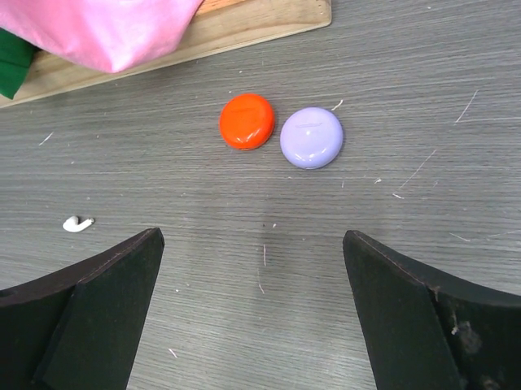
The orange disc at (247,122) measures 4.7 cm across.
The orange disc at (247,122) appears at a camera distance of 26.5 cm.
